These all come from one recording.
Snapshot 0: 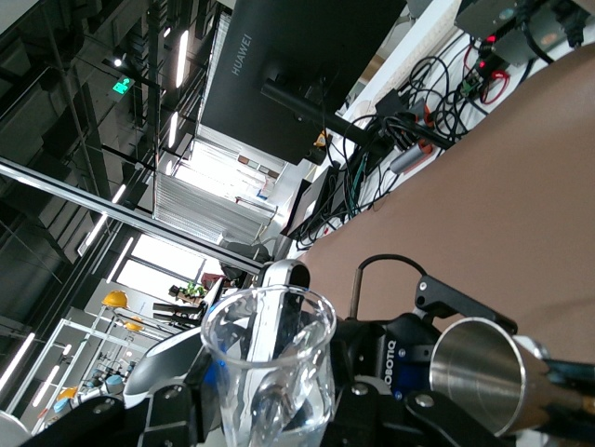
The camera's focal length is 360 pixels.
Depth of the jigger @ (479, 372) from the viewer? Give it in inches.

Approximately 7.2 inches.

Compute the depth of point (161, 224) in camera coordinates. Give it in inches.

That's 49.3 inches.

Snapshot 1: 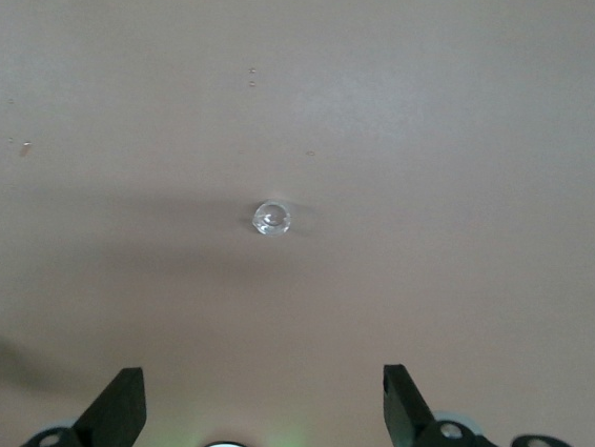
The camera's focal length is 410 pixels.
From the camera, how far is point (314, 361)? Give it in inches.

It's 27.3 inches away.

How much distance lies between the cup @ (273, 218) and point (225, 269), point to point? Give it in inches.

Somewhere around 4.5 inches.

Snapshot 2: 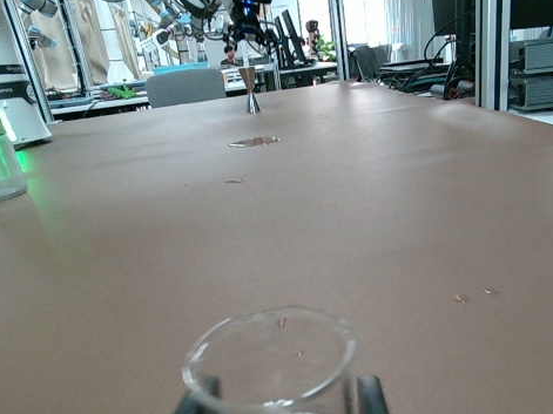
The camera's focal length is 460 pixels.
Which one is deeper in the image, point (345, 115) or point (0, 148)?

That would be point (345, 115).

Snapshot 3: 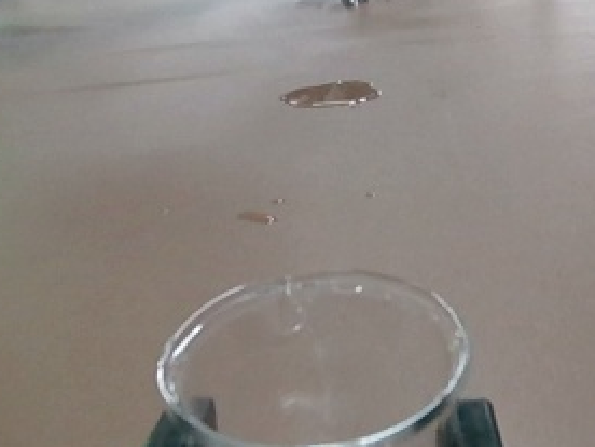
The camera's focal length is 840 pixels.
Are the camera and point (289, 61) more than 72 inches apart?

no

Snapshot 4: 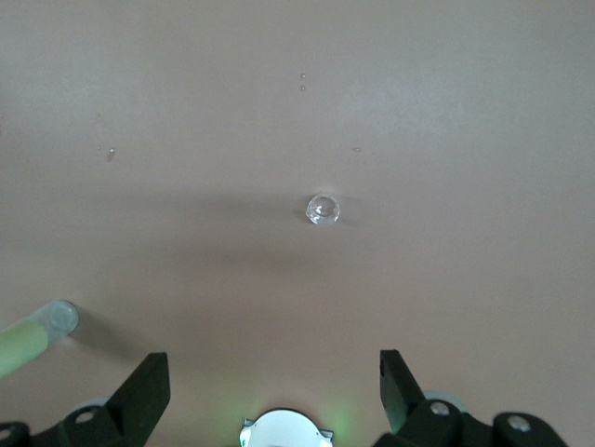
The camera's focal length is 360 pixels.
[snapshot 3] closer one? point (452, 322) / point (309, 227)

Point (452, 322), I think.

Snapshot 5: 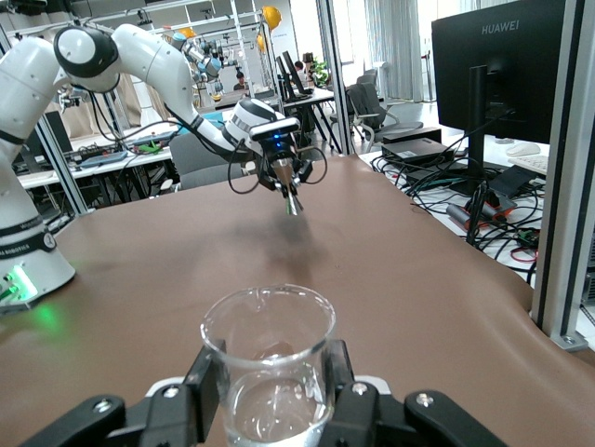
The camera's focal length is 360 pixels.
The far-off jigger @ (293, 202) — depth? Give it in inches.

33.9 inches from the camera.

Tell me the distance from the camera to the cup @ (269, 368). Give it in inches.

It's 4.9 inches away.

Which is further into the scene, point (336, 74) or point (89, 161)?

I think point (89, 161).

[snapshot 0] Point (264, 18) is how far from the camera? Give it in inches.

Approximately 30.7 inches.

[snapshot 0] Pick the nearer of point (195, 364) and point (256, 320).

Point (195, 364), by the look of it.

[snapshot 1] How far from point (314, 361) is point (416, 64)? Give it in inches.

Straight line: 19.7 inches.

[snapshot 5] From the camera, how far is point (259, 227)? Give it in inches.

That's 40.7 inches.

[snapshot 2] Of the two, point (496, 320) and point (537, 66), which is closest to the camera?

Point (496, 320) is closer.

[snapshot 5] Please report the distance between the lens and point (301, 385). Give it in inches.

It's about 5.2 inches away.

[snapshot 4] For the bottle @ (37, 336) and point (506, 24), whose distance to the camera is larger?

That's the bottle @ (37, 336).

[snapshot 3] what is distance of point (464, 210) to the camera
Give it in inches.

Roughly 18.7 inches from the viewpoint.

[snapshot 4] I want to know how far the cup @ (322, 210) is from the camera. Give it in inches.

24.9 inches, roughly.

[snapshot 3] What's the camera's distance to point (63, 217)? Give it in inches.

It's roughly 21.5 inches from the lens.

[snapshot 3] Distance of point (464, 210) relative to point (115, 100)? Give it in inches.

About 17.6 inches, straight-line.

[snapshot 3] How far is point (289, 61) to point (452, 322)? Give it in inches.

approx 29.4 inches

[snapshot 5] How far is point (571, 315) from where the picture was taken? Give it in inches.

I'd estimate 18.9 inches.

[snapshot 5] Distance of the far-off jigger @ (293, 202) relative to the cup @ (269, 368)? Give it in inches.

They're about 29.2 inches apart.

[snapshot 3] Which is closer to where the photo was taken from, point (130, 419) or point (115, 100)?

Should be point (130, 419).

